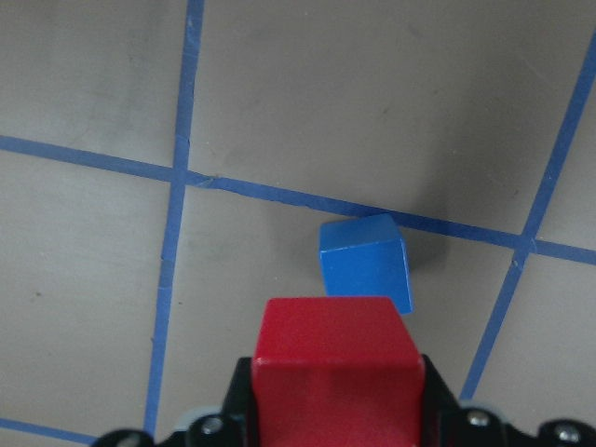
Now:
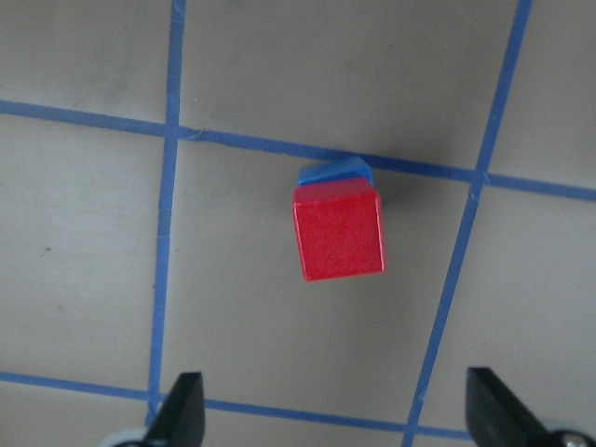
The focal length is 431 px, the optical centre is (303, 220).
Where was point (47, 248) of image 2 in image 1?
[38, 293]
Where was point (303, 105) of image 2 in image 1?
[329, 155]
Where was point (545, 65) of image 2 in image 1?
out of view
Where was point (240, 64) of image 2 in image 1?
[260, 106]
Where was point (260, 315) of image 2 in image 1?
hidden
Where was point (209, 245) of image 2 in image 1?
[216, 300]
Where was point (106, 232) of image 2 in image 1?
[102, 280]
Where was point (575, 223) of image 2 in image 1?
out of view
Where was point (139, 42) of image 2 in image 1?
[146, 76]
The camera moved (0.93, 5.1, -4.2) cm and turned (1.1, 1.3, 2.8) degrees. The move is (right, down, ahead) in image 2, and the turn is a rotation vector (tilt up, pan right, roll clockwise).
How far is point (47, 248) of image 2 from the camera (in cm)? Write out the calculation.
Match in image 1: (38, 293)
Lens distortion: small
With the camera's turn undone = (38, 293) rotated by (-1.1, -1.3, -2.8) degrees = (27, 316)
Shift in y = 316 - 248 = 68 px
Pixels from centre = 316 - 220 = 96 px
Depth = (focal length * move down - pixels from centre * move ahead) / shift = (431 * 5.1 - 96 * (-4.2)) / 68 = (2198.1 - (-403.2)) / 68 = 2601.3 / 68 = 38.3 cm
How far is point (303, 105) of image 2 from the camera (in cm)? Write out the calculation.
Match in image 1: (329, 155)
Lens distortion: small
With the camera's turn undone = (329, 155) rotated by (-1.1, -1.3, -2.8) degrees = (316, 163)
Shift in y = 163 - 105 = 58 px
Pixels from centre = 163 - 220 = -57 px
Depth = (focal length * move down - pixels from centre * move ahead) / shift = (431 * 5.1 - (-57) * (-4.2)) / 58 = (2198.1 - 239.4) / 58 = 1958.7 / 58 = 33.8 cm
